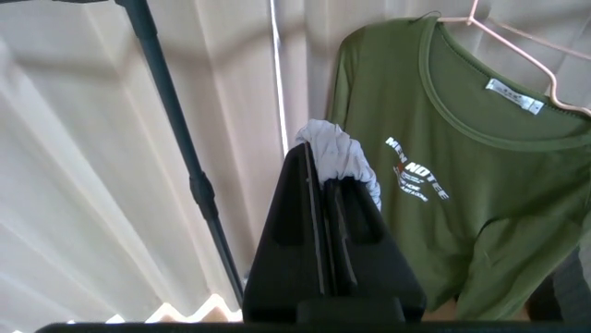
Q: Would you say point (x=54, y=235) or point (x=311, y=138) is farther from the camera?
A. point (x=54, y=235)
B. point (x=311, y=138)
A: A
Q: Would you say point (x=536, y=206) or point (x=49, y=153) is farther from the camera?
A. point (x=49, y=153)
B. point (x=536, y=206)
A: A
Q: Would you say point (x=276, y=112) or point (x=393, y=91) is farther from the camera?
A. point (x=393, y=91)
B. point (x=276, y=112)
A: B
